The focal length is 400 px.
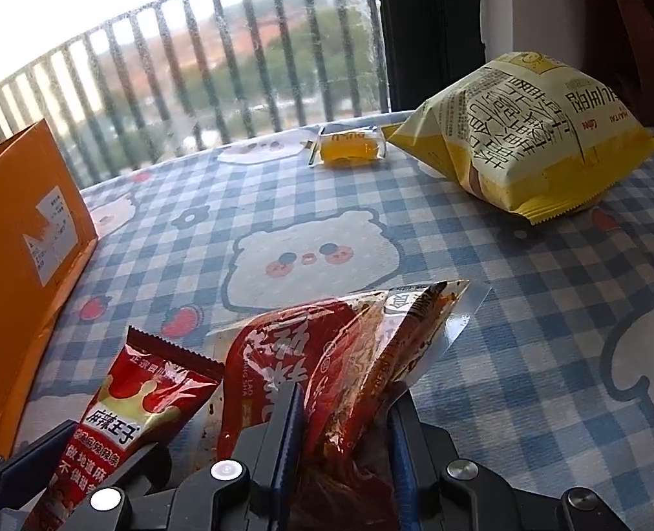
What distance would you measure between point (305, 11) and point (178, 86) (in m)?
0.724

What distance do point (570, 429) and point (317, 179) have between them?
0.238m

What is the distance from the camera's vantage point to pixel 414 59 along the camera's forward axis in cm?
48.8

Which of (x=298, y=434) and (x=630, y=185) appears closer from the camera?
(x=298, y=434)

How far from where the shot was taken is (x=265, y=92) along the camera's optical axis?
184.2 cm

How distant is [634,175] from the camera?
0.247m

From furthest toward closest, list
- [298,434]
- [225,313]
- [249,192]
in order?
[249,192] → [225,313] → [298,434]

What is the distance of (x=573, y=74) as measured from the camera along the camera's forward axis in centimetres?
17.8

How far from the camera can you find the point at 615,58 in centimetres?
33.4

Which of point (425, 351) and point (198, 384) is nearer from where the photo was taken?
point (425, 351)

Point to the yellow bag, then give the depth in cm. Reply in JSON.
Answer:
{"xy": [532, 135], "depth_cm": 16.5}

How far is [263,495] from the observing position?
70 mm

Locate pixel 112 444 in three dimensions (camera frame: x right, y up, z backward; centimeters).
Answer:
(-8.2, -6.6, -12.4)

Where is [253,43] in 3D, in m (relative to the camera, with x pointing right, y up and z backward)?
(-0.356, 1.063, -1.667)

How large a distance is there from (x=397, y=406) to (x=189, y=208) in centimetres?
25.2

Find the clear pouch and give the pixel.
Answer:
(338,362)

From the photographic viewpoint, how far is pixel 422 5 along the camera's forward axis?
1.416 ft

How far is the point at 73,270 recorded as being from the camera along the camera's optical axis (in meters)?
0.257

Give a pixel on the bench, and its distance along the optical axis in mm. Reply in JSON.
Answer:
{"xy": [506, 303], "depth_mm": 178}

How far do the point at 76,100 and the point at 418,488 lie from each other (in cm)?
234.0
